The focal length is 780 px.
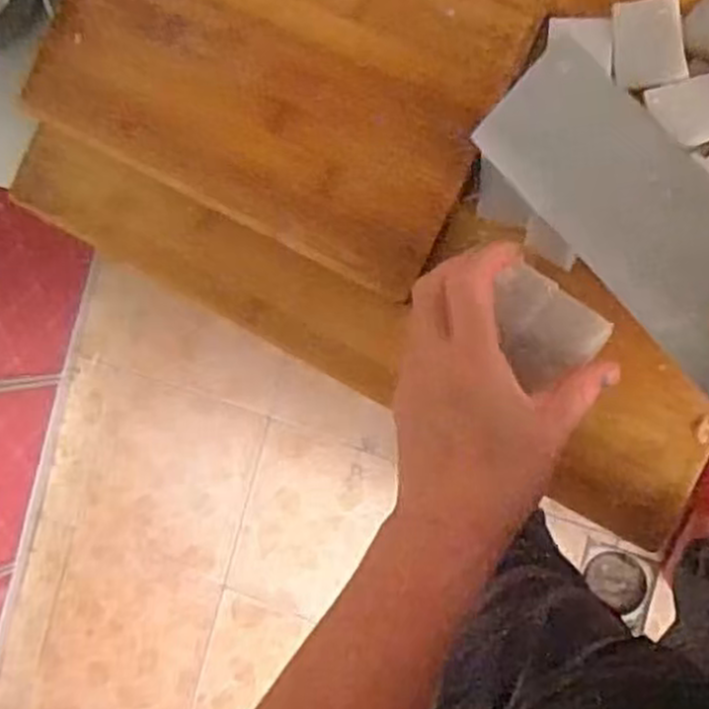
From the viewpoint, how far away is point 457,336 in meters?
0.363

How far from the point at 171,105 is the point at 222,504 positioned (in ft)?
3.246

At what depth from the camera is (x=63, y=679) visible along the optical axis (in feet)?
4.605

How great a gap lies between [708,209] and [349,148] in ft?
0.665

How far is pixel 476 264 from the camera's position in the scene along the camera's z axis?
1.206 ft

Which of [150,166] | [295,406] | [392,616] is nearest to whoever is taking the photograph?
[392,616]

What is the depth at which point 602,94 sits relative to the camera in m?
0.357

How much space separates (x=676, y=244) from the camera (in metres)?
0.355

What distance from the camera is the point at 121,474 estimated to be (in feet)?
4.535

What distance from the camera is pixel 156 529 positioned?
54.50 inches

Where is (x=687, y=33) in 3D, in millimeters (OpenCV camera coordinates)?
(181, -174, 396)

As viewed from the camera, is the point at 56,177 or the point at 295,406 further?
the point at 295,406

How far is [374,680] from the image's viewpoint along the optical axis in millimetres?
319

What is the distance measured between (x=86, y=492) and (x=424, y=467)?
116.1 cm

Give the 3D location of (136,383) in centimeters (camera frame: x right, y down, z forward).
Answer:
(-35.9, 4.5, 134.9)

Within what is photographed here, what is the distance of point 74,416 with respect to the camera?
138.5 centimetres

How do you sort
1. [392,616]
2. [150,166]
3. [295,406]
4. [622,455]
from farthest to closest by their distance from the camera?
1. [295,406]
2. [150,166]
3. [622,455]
4. [392,616]

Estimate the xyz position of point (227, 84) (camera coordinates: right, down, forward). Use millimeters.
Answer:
(-75, -160, 457)

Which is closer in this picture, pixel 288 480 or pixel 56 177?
pixel 56 177

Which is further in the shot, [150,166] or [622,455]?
[150,166]

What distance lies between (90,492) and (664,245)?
1.224 meters

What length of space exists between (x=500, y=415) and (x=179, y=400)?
1056 mm
